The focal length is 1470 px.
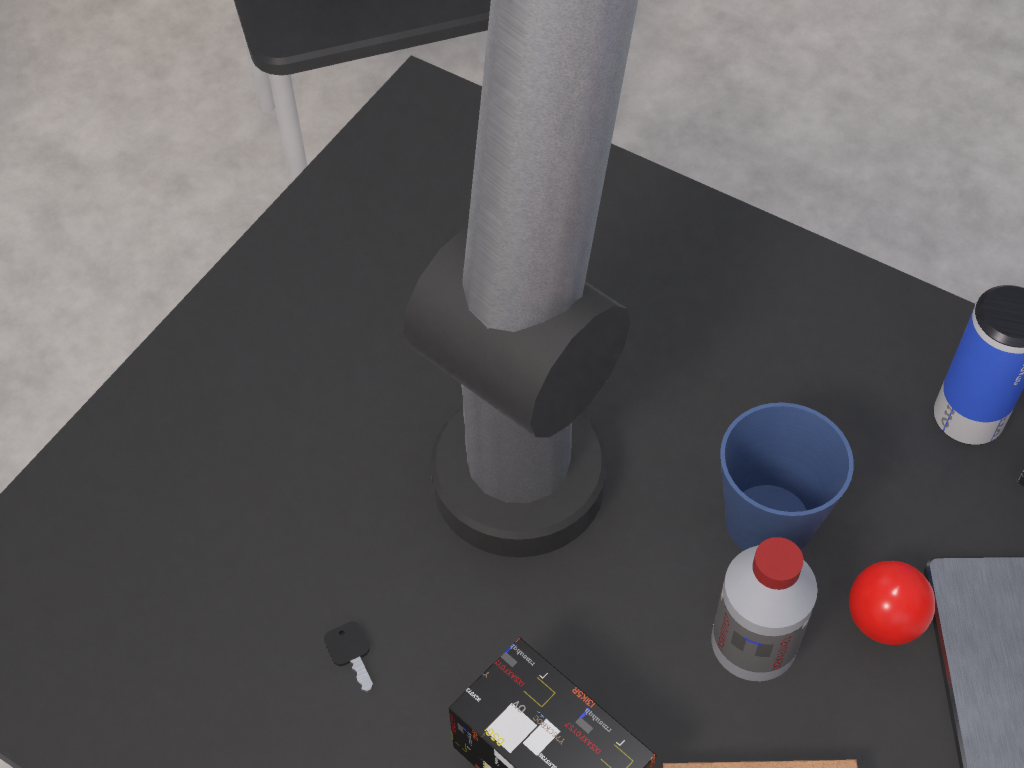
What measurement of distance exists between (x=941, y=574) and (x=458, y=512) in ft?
1.119

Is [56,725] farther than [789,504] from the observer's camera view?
No

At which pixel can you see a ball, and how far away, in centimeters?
(892, 602), 97.0 centimeters

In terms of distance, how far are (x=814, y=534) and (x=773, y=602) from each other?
6.02 inches

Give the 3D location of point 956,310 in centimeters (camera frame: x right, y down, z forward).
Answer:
(35.5, -5.9, 117.1)

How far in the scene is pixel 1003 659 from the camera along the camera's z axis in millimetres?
991

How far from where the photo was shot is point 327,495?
3.549 feet

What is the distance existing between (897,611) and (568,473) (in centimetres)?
24.4

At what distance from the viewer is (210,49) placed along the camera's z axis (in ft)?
8.300

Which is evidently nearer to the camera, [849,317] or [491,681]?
[491,681]

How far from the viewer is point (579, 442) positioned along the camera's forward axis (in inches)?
41.90

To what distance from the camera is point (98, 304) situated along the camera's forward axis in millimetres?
2222

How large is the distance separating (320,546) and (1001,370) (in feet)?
1.625

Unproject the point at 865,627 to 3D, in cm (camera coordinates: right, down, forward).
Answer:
(23.7, 16.3, 98.5)

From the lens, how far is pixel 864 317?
1168 mm

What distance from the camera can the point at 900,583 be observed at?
0.974 meters

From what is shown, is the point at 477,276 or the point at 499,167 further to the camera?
the point at 477,276

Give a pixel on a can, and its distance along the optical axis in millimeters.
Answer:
(985, 369), 1022 millimeters

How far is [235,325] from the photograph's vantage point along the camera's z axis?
46.08 inches
